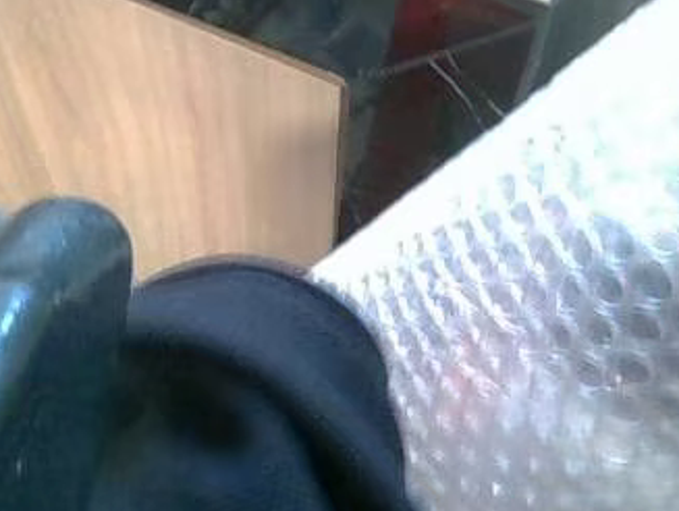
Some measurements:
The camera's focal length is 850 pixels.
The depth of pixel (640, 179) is 16.5 cm.
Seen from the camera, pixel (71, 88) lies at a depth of 61.9 cm.
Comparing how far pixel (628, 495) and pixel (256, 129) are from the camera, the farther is pixel (256, 129).
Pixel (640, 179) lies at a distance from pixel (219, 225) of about 51.5 cm.
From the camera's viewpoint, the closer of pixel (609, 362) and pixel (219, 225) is pixel (609, 362).
